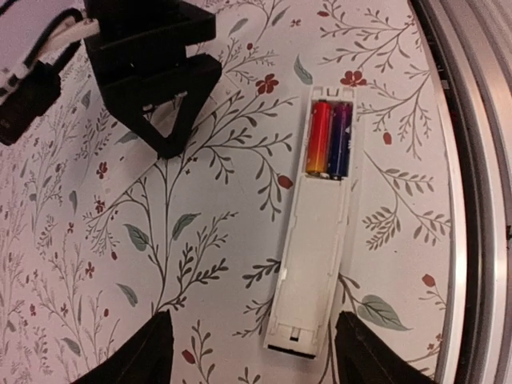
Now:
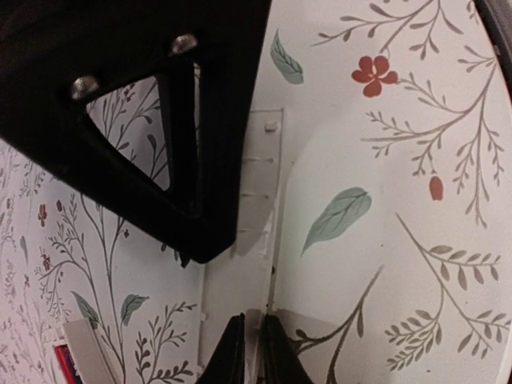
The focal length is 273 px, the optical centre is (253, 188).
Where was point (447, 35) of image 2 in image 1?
[399, 59]
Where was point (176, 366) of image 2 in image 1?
[214, 265]
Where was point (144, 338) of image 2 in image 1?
[190, 247]
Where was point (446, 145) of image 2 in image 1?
[393, 116]
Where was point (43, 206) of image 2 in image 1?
[104, 163]
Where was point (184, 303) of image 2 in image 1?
[229, 212]
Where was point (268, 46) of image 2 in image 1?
[292, 63]
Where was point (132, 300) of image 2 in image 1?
[185, 218]
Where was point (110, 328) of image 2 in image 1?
[158, 246]
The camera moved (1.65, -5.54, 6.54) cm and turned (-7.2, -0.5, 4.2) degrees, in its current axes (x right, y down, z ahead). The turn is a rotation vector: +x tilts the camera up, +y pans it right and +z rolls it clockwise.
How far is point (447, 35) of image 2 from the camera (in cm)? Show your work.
Same point in image 1: (399, 59)
Lens distortion: too large to triangulate
Estimated depth ≈ 8.3 cm
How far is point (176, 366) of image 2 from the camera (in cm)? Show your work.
Same point in image 1: (214, 265)
Lens distortion: too large to triangulate
Estimated depth ≈ 10.7 cm
